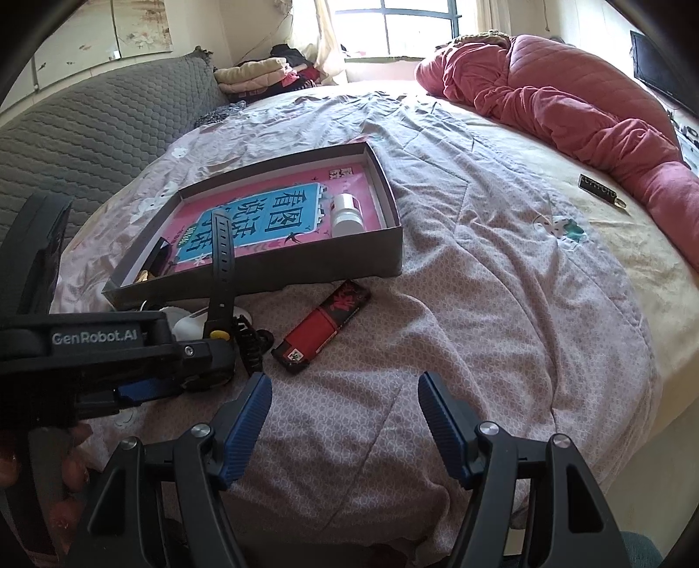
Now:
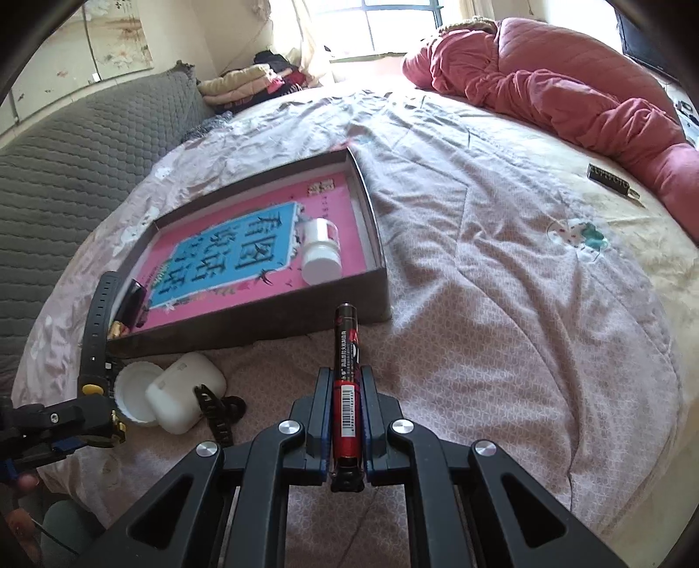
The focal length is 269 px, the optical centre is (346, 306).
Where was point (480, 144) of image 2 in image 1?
[482, 150]
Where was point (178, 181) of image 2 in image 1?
[198, 160]
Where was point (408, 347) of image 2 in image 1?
[415, 292]
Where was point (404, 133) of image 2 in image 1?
[414, 135]
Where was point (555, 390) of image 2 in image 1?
[535, 336]
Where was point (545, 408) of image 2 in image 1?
[528, 346]
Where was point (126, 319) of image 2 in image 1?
[153, 270]
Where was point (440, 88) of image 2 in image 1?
[450, 96]
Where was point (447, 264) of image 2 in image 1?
[447, 235]
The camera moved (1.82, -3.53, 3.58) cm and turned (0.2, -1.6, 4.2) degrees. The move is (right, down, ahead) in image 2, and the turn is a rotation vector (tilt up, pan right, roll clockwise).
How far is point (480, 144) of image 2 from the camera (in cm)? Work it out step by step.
Same point in image 1: (482, 150)
Lens distortion: too large to triangulate
Depth by eye ≈ 32.3 cm
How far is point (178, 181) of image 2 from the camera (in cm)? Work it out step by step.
Same point in image 1: (198, 160)
Lens distortion: too large to triangulate
Depth by eye ≈ 49.8 cm
